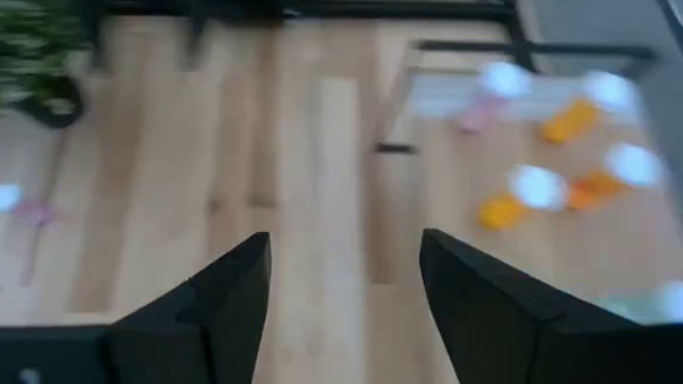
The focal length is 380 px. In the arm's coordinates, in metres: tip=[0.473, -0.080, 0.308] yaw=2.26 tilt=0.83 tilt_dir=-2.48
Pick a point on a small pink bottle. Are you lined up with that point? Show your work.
Small pink bottle: at (503, 78)
Spot straight below the gripper: (312, 340)
Error right in the image: about 0.121 m
Error up in the image: about 0.149 m
Image right, in the arm's axes = (cos(yaw), sin(yaw)) = (cos(2.26), sin(2.26)) = (-0.636, 0.772)
Image up, in the arm's axes = (-sin(yaw), cos(yaw)) = (-0.772, -0.636)
Move = error right * image right + error up * image up = 0.121 * (-0.636, 0.772) + 0.149 * (-0.772, -0.636) = (-0.192, -0.001) m
Target = tip + move = (0.473, -0.080) + (-0.192, -0.001) = (0.281, -0.081) m
Distance to move = sqrt((-0.192)^2 + (-0.001)^2) = 0.192 m
Lined up (within 0.02 m)? 0.192 >= 0.02, so no
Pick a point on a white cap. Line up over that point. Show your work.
White cap: at (537, 185)
Spot straight below the gripper: (312, 340)
Error right in the image: about 0.128 m
Error up in the image: about 0.070 m
Image right, in the arm's axes = (cos(yaw), sin(yaw)) = (cos(2.26), sin(2.26)) = (-0.636, 0.772)
Image up, in the arm's axes = (-sin(yaw), cos(yaw)) = (-0.772, -0.636)
Move = error right * image right + error up * image up = 0.128 * (-0.636, 0.772) + 0.070 * (-0.772, -0.636) = (-0.135, 0.054) m
Target = tip + move = (0.473, -0.080) + (-0.135, 0.054) = (0.338, -0.026) m
Distance to move = sqrt((-0.135)^2 + 0.054^2) = 0.145 m
Lined up before the move (within 0.02 m)? 0.145 >= 0.02, so no
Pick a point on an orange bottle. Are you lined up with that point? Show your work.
Orange bottle: at (605, 97)
Spot straight below the gripper: (312, 340)
Error right in the image: about 0.191 m
Error up in the image: about 0.137 m
Image right, in the arm's axes = (cos(yaw), sin(yaw)) = (cos(2.26), sin(2.26)) = (-0.636, 0.772)
Image up, in the arm's axes = (-sin(yaw), cos(yaw)) = (-0.772, -0.636)
Move = error right * image right + error up * image up = 0.191 * (-0.636, 0.772) + 0.137 * (-0.772, -0.636) = (-0.227, 0.060) m
Target = tip + move = (0.473, -0.080) + (-0.227, 0.060) = (0.246, -0.020) m
Distance to move = sqrt((-0.227)^2 + 0.060^2) = 0.235 m
Lined up (within 0.02 m)? 0.235 >= 0.02, so no
